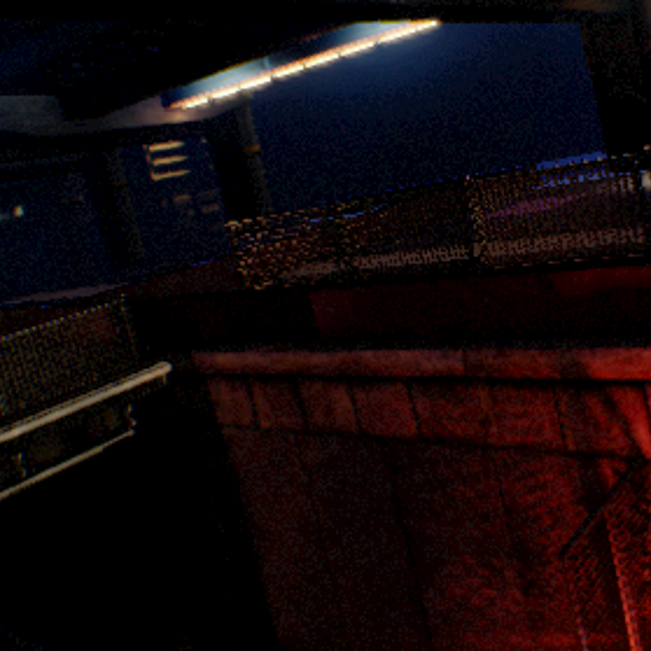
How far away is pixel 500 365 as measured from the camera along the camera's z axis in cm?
941

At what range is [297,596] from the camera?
577 inches

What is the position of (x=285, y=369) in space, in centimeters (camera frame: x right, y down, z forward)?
(-53, 66, 1251)

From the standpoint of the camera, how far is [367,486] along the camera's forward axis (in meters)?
12.3

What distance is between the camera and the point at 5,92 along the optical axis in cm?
3639

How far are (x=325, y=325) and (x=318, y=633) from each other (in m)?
6.06

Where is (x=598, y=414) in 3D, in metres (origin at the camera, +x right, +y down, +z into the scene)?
(3.33, 1.08, 8.78)

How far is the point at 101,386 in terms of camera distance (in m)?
14.1

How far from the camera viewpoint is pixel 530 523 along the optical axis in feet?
33.4

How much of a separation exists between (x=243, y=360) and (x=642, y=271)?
7.23 metres

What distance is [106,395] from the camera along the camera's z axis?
1396 centimetres

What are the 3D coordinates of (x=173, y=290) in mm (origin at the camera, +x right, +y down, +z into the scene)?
(-3689, -1007, 20405)

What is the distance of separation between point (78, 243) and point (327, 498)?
67.8 metres

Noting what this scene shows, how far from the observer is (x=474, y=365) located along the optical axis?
9.71 meters

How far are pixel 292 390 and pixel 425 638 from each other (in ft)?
14.7

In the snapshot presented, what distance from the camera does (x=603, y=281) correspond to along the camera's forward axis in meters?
8.39

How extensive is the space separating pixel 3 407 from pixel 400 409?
6.13 m
